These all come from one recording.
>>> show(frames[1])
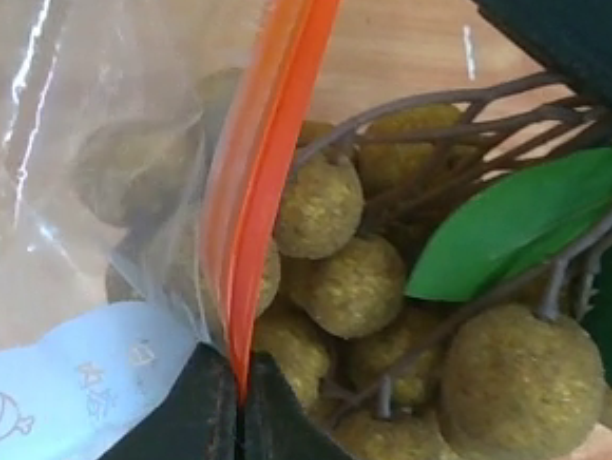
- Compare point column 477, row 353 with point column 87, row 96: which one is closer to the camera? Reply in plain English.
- That would be point column 477, row 353.
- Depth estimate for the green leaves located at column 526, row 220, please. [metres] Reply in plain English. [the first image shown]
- That's 0.139m.
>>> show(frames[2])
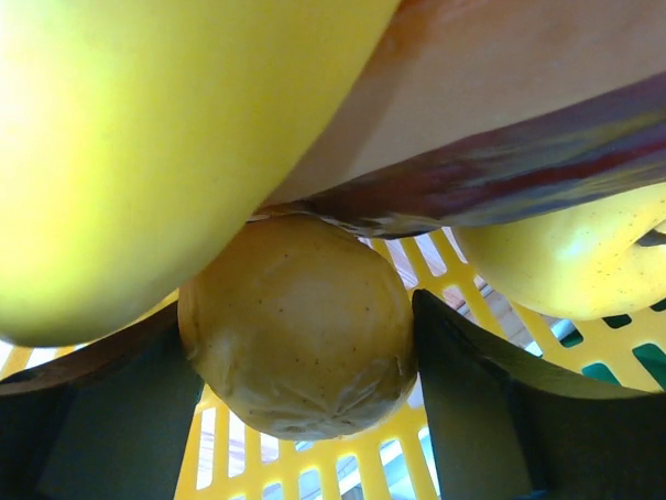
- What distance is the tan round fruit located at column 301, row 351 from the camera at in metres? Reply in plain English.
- The depth is 0.097m.
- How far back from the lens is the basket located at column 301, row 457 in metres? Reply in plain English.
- Estimated at 0.160m.
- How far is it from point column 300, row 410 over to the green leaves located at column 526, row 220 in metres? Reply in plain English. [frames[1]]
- Around 0.053m.
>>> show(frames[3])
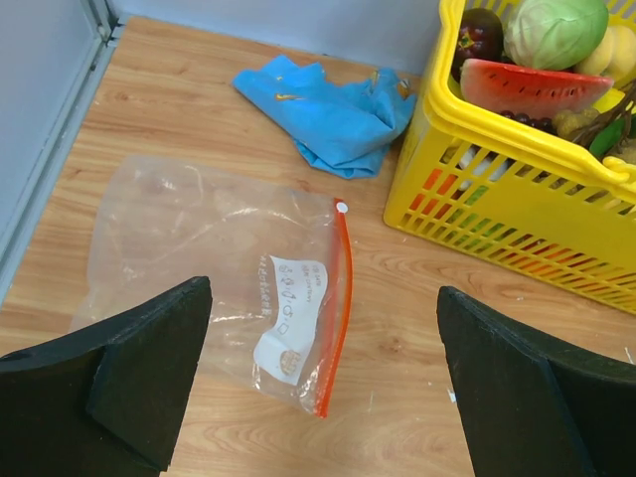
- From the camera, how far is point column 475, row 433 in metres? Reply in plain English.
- I'd estimate 0.109m.
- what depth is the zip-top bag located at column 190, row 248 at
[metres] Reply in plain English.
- Approximately 0.446m.
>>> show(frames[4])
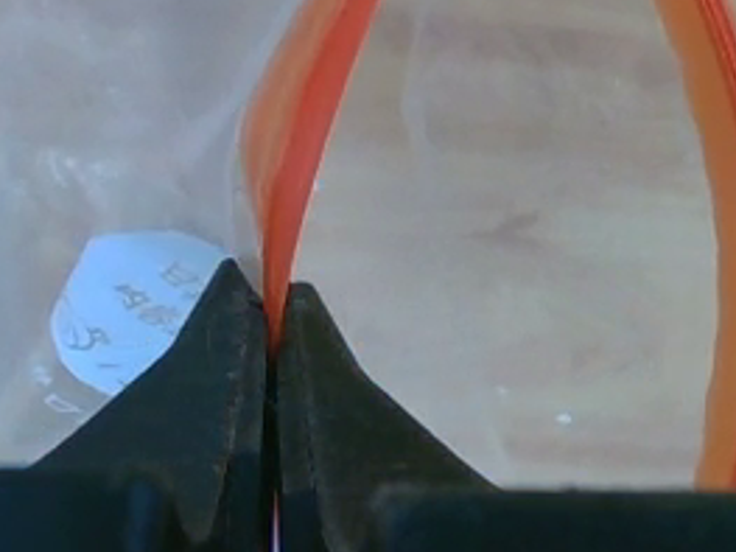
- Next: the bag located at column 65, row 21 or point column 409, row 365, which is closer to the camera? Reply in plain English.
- The bag located at column 65, row 21 is closest.
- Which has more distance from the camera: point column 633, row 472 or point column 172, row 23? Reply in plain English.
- Point column 633, row 472 sits farther back.
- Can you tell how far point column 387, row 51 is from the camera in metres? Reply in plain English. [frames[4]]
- I'd say 0.359m.
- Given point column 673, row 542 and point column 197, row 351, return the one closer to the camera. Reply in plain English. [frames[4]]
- Pretty sure it's point column 673, row 542.
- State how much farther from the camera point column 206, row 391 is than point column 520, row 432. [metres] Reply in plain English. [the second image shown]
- By about 0.117m.
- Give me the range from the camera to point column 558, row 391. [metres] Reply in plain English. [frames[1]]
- Point column 558, row 391 sits about 0.133m away.
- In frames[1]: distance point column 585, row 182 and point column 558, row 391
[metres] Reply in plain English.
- About 0.034m apart.
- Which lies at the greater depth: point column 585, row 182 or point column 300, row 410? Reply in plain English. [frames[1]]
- point column 585, row 182
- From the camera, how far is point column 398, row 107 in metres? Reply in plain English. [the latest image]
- It's about 0.363m away.
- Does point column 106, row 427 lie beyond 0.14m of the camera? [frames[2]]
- nope
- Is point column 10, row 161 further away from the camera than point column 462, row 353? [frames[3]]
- yep
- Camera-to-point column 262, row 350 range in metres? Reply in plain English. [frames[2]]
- About 0.097m from the camera.
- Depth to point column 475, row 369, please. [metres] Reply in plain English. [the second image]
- Point column 475, row 369 sits about 0.086m away.
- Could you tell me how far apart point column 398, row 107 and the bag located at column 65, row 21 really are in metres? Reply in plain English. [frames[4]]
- Best guess: 0.112m.
